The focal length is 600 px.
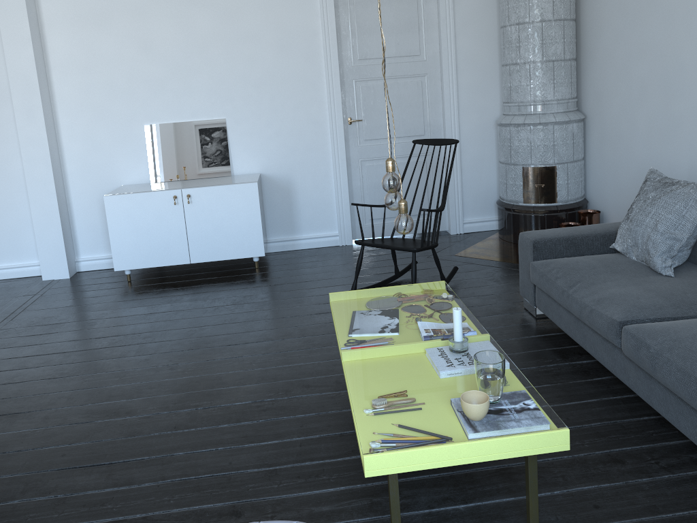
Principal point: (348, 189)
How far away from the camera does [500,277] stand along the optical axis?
430 centimetres

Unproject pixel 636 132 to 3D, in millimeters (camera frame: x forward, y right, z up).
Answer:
(4311, 2073, 414)

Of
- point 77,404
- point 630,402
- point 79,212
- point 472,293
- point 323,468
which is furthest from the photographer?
point 79,212

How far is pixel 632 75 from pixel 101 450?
404cm

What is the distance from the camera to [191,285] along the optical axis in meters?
4.66

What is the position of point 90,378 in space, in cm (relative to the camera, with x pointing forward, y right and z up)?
(319, -137, -100)

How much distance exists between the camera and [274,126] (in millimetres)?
5297

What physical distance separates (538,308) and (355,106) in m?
2.64

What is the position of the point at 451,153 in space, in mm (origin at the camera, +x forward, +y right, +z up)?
(5469, 941, 332)

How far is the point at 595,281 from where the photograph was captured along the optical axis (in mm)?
2991

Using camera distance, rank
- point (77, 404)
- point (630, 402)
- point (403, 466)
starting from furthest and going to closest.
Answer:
point (77, 404) → point (630, 402) → point (403, 466)

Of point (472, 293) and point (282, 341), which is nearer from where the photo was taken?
point (282, 341)

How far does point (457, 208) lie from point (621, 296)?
284cm

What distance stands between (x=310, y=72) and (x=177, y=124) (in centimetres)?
124

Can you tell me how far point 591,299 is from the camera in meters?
2.81

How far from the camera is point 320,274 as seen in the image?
470cm

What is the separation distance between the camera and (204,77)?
517cm

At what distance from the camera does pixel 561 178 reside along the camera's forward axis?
491cm

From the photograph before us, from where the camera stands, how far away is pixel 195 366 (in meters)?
3.24

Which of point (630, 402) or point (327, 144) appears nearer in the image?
point (630, 402)

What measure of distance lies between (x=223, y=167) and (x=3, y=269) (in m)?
2.12

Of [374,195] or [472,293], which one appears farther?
[374,195]

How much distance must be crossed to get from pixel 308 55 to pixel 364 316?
5.57 m
